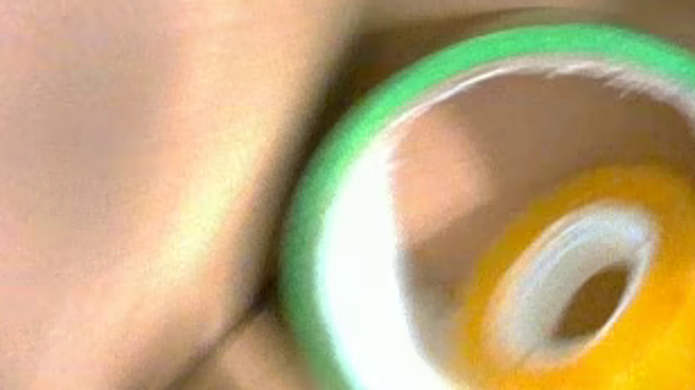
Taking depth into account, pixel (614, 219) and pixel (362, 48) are 6.9 cm apart.
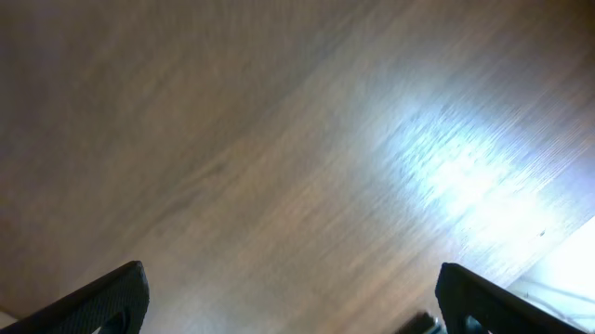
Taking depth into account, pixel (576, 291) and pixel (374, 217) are 66.3 cm apart.
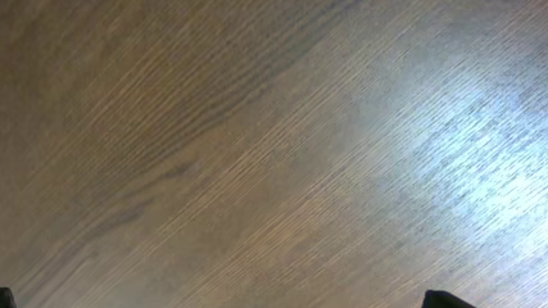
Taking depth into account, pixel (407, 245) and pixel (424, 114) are 9.8 cm apart.
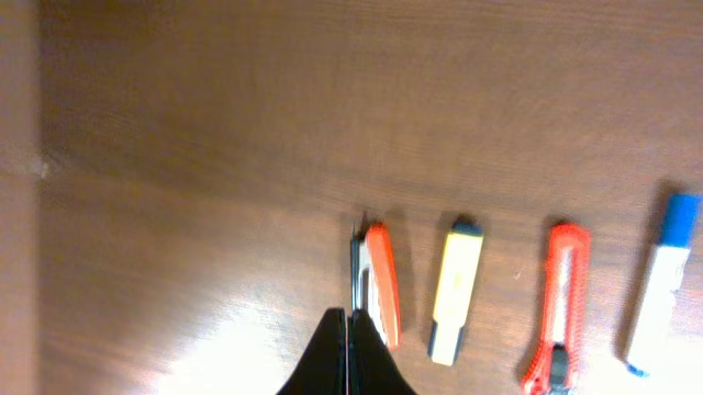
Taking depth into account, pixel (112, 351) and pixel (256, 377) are 17.0 cm apart.
